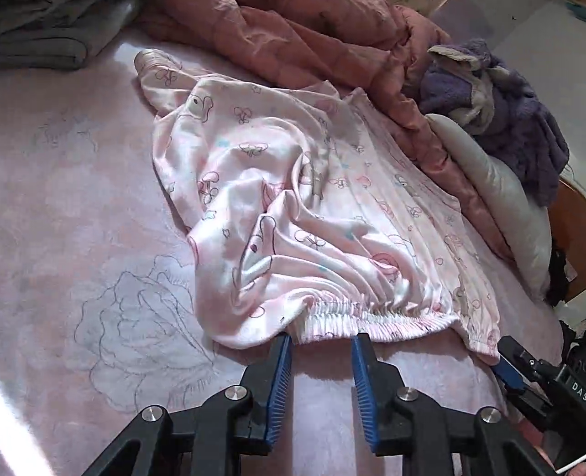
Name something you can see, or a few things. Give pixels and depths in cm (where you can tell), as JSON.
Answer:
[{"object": "waistband", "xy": [367, 317], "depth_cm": 15.2}, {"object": "pants", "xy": [303, 219], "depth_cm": 16.6}, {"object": "bed", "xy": [70, 237]}]

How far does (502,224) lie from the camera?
49.9cm

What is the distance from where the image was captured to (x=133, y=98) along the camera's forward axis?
0.607 feet

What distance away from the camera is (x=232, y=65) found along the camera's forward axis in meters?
0.340

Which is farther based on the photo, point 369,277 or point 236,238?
point 369,277

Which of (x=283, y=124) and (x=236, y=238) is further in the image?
(x=283, y=124)

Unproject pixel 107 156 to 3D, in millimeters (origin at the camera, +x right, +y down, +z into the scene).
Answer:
(-113, -52, 137)

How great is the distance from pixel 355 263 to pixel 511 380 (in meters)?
0.198

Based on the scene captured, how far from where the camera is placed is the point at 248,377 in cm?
8.4

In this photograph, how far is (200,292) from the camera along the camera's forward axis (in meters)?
0.108

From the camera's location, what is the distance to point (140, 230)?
0.395ft

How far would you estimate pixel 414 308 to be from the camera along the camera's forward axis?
17.8 cm

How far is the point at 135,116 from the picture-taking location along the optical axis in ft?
0.566

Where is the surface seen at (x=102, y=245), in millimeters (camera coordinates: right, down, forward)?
(-85, 1, 103)

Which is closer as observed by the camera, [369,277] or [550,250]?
[369,277]

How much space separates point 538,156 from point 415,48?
410mm

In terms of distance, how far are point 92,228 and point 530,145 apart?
78.4cm

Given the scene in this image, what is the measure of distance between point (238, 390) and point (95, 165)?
0.467ft
